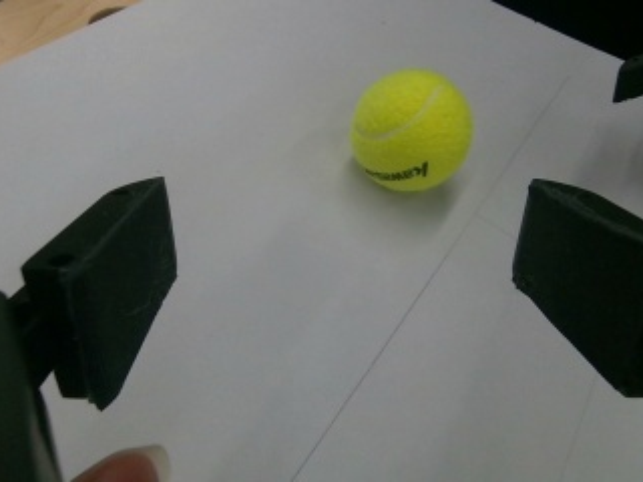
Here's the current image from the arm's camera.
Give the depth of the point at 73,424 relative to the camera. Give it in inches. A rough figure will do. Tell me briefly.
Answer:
From where the picture was taken, the point at 73,424 is about 7 in away.
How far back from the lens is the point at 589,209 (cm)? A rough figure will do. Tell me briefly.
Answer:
From the lens, the point at 589,209 is about 8 cm away.
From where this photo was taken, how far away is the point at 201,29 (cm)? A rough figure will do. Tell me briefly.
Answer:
The camera is separated from the point at 201,29 by 33 cm.
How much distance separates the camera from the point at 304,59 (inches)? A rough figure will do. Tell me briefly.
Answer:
In camera coordinates, the point at 304,59 has a depth of 13 in.
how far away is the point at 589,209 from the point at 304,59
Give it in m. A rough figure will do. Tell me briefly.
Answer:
The estimated distance from the point at 589,209 to the point at 304,59 is 0.28 m.
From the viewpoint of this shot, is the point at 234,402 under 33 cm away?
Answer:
Yep.
